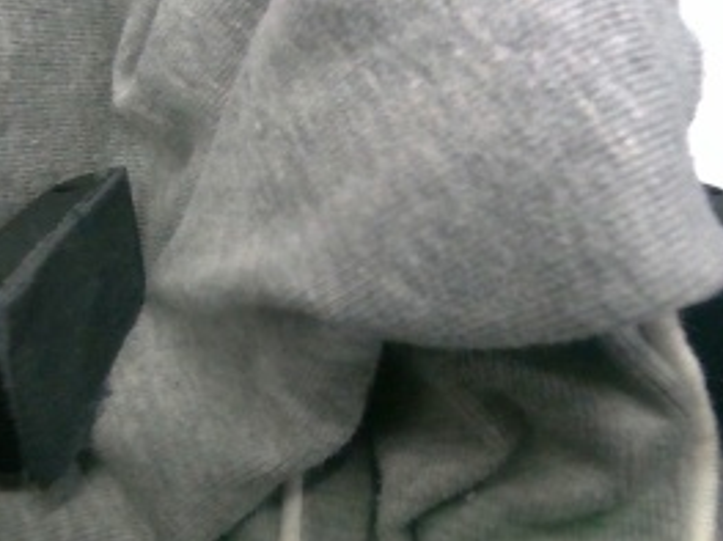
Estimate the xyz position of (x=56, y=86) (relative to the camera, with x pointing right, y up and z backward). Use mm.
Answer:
(-42, 25, -80)

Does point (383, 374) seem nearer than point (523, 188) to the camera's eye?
No

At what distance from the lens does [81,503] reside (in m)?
0.06

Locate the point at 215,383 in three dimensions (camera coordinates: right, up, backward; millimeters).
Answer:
(-17, -13, -70)

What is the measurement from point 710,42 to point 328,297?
19.7 centimetres

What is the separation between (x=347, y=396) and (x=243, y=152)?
0.03m

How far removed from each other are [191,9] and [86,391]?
0.155 ft

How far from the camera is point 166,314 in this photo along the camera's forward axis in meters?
0.07

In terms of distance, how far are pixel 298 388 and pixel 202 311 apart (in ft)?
0.04

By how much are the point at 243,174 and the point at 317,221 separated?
0.53 inches

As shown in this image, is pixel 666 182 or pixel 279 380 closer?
pixel 666 182

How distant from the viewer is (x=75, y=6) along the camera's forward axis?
7.8cm

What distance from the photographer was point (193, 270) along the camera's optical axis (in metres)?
0.06

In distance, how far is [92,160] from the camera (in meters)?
0.08

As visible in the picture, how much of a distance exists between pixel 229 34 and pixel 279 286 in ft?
0.12

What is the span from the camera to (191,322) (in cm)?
6.7

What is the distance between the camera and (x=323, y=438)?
0.218 feet

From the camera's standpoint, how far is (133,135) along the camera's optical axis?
3.33 inches

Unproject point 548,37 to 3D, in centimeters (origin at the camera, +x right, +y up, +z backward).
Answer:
(1.4, 1.8, -4.6)

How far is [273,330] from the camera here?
2.49 inches

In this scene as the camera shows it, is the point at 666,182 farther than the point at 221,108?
No
